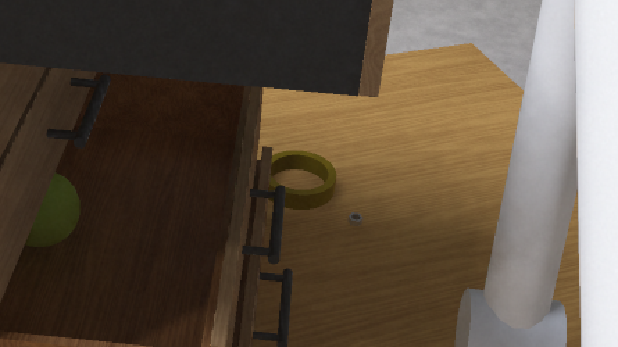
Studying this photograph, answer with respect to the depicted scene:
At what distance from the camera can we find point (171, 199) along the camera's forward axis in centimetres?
101.8

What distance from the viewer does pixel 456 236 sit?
1204mm

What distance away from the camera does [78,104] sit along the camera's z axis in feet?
3.05

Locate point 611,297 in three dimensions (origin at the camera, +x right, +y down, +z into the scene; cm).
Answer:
(11.8, 4.8, 38.2)

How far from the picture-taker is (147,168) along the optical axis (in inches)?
41.64

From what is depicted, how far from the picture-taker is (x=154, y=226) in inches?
38.52

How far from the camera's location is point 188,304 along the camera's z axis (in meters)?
0.89

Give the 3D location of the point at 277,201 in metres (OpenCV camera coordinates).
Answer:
(-0.032, 0.028, 0.943)

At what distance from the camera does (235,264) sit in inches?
31.32

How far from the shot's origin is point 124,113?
1099mm

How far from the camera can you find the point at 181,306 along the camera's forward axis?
2.922 feet
